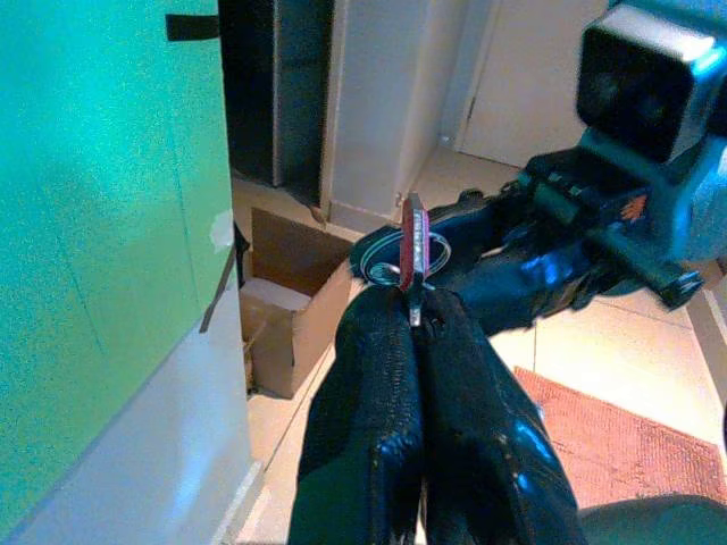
Between the surface at (52, 525) and the surface at (9, 78), the object deeper in the scene is the surface at (52, 525).
Relative to the camera, the surface at (584, 408) sits at a depth of 110.8 centimetres.
The additional distance from the camera to the surface at (195, 254), beyond the surface at (393, 319), is 33.3 centimetres.
The estimated depth of the surface at (58, 140) from the camera is 23.9 centimetres.
From the lens, the surface at (269, 407) is about 98.8 centimetres away.
